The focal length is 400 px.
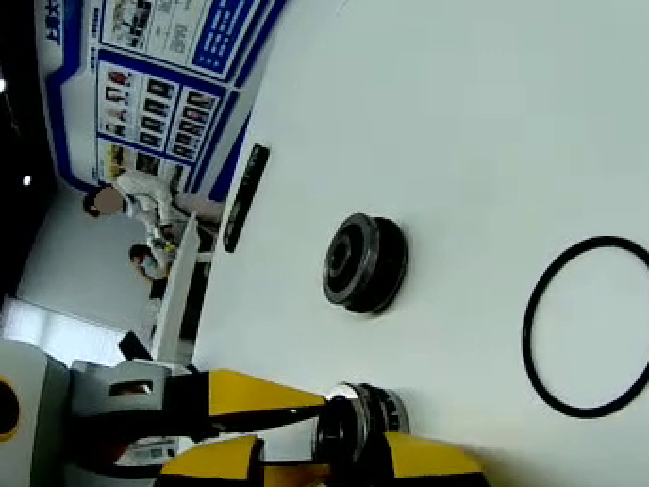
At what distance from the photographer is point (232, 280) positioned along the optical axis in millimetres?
502

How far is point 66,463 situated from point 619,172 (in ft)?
0.741

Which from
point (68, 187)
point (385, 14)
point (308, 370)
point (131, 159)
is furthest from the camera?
point (68, 187)

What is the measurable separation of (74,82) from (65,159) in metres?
1.209

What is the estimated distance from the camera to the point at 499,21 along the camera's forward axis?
0.144 meters

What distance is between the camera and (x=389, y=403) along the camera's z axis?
13.3cm

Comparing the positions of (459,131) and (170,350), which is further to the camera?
(170,350)

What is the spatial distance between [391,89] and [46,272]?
452.8cm

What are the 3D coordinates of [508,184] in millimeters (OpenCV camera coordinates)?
(61, -20, 122)

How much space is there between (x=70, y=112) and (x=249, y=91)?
170.9 cm

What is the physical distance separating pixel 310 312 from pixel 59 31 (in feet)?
10.269

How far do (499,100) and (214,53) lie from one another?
2708mm

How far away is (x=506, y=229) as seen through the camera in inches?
4.62

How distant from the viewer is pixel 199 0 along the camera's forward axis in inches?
80.10

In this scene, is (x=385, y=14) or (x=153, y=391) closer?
(x=153, y=391)

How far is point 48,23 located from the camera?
6.761 feet

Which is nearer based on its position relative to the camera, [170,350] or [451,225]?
[451,225]

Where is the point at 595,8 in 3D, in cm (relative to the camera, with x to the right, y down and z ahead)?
(9.2, -8.0, 9.4)

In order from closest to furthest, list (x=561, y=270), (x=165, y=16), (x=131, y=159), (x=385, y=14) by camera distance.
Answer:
(x=561, y=270) → (x=385, y=14) → (x=165, y=16) → (x=131, y=159)

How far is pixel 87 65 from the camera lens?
2446mm

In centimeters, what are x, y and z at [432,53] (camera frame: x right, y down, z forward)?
(5.9, -10.2, 19.3)

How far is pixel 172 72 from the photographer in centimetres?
254.1

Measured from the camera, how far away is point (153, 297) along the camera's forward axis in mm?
2853
